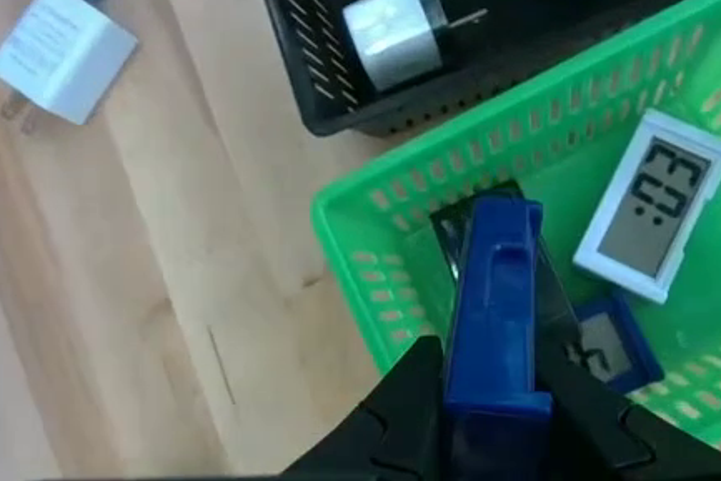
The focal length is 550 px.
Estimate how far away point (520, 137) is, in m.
0.178
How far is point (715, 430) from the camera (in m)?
0.144
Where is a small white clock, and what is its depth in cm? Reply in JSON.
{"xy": [670, 172], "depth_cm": 19.0}
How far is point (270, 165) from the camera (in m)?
0.228
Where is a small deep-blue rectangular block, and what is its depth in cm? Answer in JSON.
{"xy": [497, 426], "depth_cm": 7.9}
